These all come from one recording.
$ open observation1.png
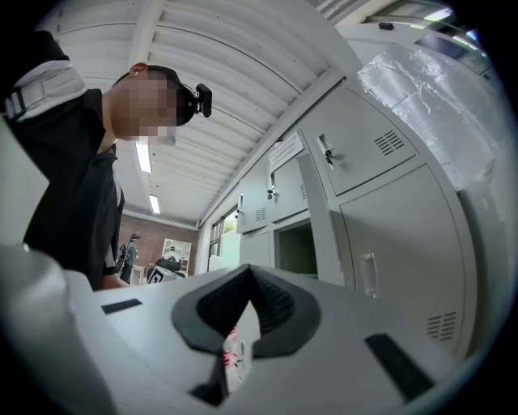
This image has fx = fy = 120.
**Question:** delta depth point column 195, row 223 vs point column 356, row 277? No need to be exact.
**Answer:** It's 4.5 m deeper.

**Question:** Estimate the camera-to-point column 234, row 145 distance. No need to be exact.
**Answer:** 1.9 m or so.

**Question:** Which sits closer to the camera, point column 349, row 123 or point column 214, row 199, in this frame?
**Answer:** Point column 349, row 123.

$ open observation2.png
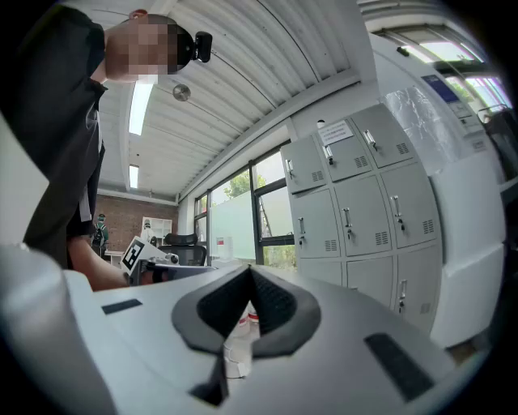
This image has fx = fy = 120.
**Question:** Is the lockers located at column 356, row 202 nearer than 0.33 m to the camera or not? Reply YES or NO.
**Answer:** NO

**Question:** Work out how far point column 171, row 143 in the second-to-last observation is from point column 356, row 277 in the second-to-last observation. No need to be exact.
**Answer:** 1.9 m or so.

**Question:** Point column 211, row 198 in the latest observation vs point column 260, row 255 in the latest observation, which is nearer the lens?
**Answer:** Closer: point column 260, row 255 in the latest observation

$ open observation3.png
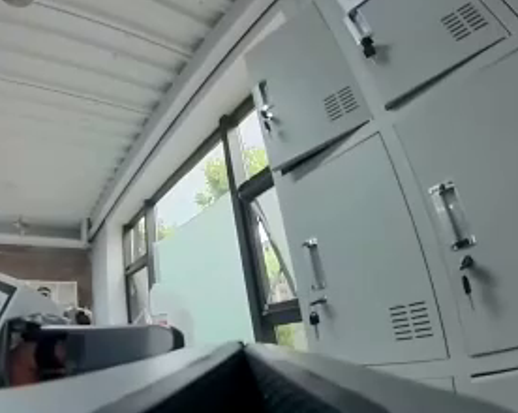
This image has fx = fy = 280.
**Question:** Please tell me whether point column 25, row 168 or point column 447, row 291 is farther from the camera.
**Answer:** Point column 25, row 168 is deeper.

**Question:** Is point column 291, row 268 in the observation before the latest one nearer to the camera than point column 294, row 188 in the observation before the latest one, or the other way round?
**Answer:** point column 294, row 188 in the observation before the latest one

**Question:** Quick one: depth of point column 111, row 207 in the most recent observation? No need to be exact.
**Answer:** Looks like 3.6 m.

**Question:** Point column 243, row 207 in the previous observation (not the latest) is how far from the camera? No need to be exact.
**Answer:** 2.4 m or so.

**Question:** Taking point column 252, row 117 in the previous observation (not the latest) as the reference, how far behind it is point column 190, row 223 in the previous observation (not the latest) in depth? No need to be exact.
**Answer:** Around 1.9 m, I think.

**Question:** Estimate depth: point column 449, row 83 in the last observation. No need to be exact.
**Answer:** I'd say 0.4 m.

